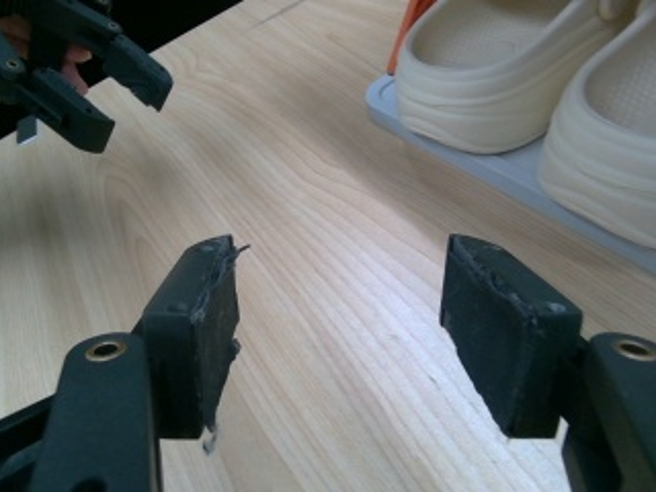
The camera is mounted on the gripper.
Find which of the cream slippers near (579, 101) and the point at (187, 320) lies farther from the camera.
the cream slippers near (579, 101)
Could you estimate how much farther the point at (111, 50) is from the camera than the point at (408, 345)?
1.7 inches
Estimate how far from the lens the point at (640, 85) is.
7.9 inches
